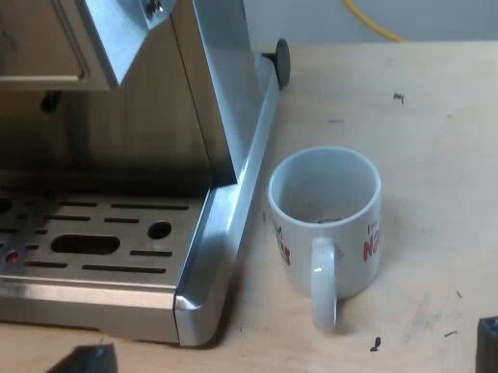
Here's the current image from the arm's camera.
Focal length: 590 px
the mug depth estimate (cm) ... 40.1
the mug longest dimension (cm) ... 14.0
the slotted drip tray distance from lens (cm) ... 47.0
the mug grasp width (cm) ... 7.8
